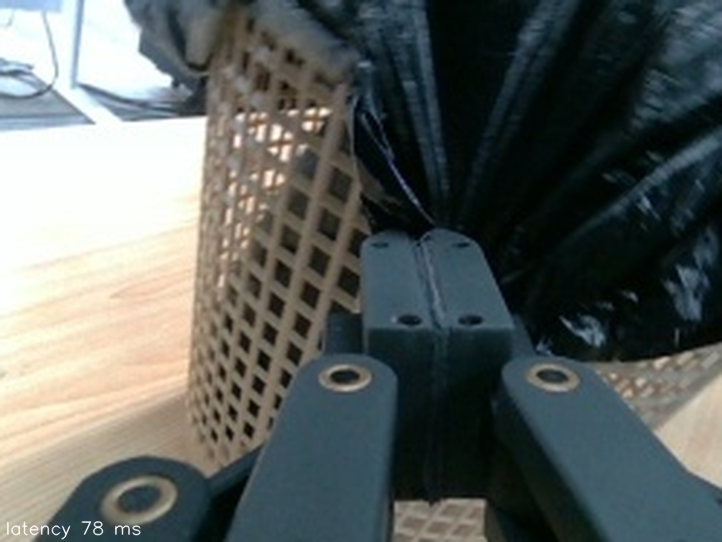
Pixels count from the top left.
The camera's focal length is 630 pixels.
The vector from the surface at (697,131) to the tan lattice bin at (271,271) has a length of 12.5 cm.
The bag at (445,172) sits 13.4 cm from the camera.
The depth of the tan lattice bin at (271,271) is 20.0 cm.
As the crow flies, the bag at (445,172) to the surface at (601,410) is 7.4 cm.
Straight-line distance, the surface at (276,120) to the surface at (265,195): 2.4 cm.
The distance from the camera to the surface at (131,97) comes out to 218.0 cm.
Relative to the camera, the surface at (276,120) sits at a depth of 17.7 cm.
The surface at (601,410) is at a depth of 7.1 cm.
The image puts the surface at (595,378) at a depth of 7.8 cm.
